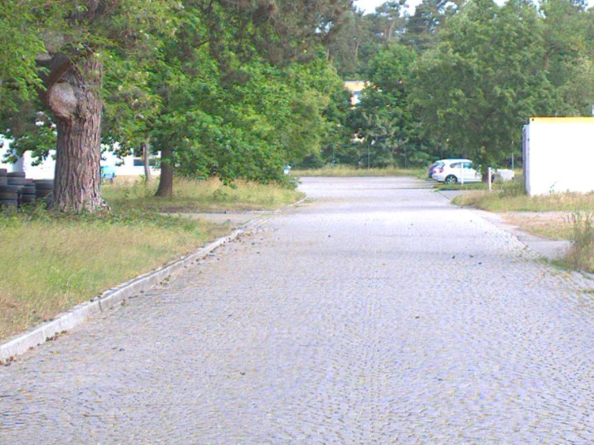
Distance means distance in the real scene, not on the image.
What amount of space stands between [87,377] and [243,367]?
1.26 metres

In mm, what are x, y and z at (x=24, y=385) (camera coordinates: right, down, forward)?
(-1952, 1160, 16956)

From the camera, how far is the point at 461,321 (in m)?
22.7

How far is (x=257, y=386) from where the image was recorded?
54.1ft

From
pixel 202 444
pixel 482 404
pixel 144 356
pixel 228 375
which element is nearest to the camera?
pixel 202 444

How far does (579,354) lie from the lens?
19.4m

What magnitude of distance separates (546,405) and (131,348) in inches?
239

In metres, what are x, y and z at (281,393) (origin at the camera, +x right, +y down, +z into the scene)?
(-0.10, 1.15, 15.90)

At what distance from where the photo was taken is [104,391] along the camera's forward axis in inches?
628

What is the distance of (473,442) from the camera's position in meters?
13.0

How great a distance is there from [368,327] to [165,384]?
5.14 m

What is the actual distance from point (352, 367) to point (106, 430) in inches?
160

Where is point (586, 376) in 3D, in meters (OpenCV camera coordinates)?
(2.12, 1.12, 17.23)

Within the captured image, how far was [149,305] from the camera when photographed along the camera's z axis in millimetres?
27302

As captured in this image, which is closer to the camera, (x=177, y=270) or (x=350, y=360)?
(x=350, y=360)

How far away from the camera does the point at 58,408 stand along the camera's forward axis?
49.1 ft

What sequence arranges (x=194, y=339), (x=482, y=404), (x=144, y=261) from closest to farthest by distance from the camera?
(x=482, y=404), (x=194, y=339), (x=144, y=261)

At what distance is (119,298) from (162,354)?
7.31 m

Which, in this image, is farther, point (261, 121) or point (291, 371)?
point (261, 121)

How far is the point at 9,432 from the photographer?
1391 centimetres

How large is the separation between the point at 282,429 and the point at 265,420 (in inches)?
16.6

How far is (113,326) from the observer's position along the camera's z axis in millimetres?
23820

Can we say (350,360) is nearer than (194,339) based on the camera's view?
Yes
